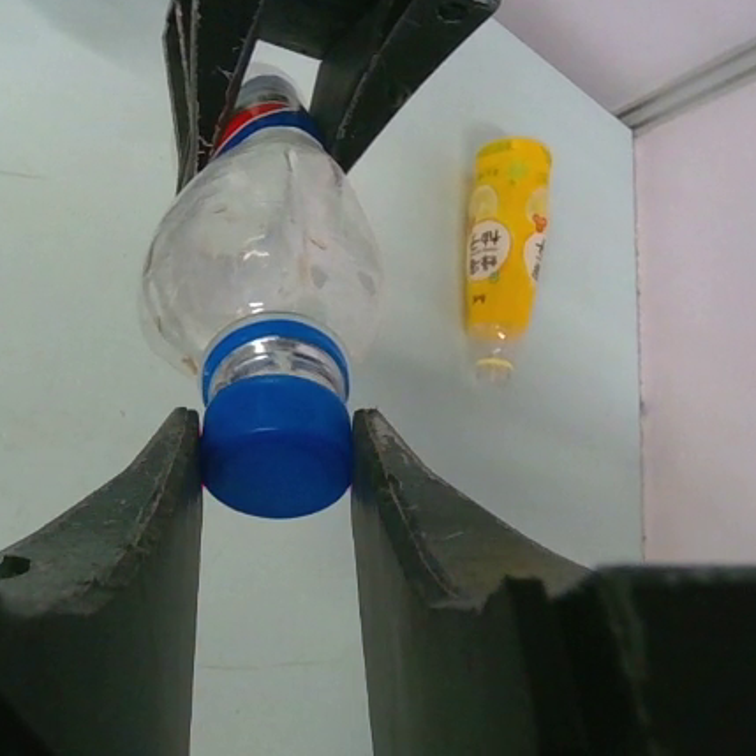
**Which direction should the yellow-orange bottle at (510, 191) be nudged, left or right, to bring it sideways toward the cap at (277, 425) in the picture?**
left

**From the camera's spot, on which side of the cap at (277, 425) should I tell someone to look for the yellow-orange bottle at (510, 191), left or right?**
right

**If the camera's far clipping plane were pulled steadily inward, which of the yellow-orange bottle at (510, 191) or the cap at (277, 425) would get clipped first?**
the yellow-orange bottle

